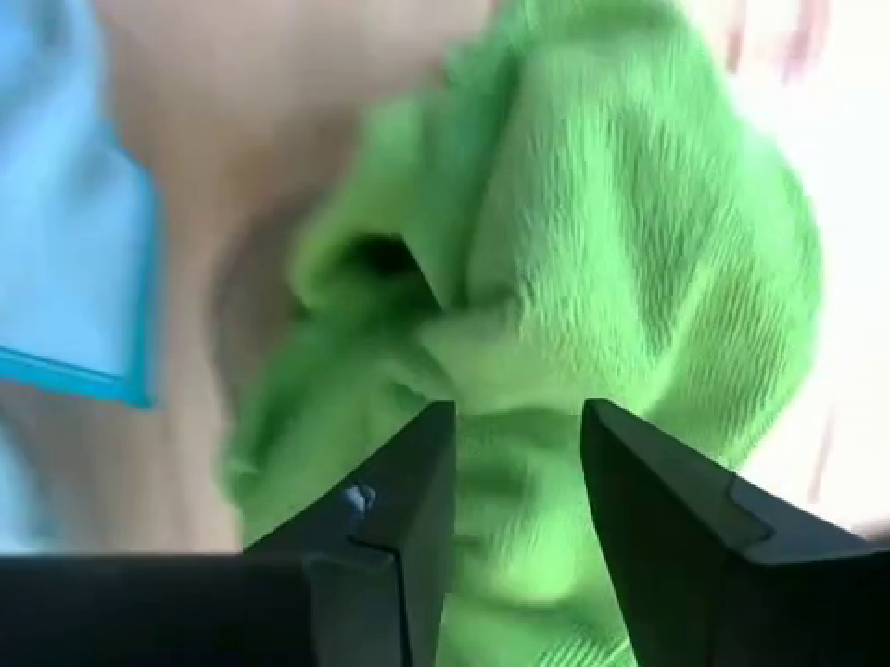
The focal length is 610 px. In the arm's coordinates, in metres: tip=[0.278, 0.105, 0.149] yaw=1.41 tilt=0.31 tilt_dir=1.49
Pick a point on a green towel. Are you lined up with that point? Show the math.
Green towel: pixel (557, 258)
Going straight down, the gripper lands at: (490, 380)
Error right in the image: about 0.014 m
Error up in the image: about 0.027 m
Image right, in the arm's axes = (cos(yaw), sin(yaw)) = (cos(1.41), sin(1.41)) = (0.160, 0.987)
Image up, in the arm's axes = (-sin(yaw), cos(yaw)) = (-0.987, 0.160)
Move = error right * image right + error up * image up = 0.014 * (0.160, 0.987) + 0.027 * (-0.987, 0.160) = (-0.024, 0.018) m
Goal = tip + move = (0.278, 0.105) + (-0.024, 0.018) = (0.254, 0.123) m
Distance to move = sqrt((-0.024)^2 + 0.018^2) = 0.030 m
Lined up (within 0.02 m)? 0.030 >= 0.02, so no
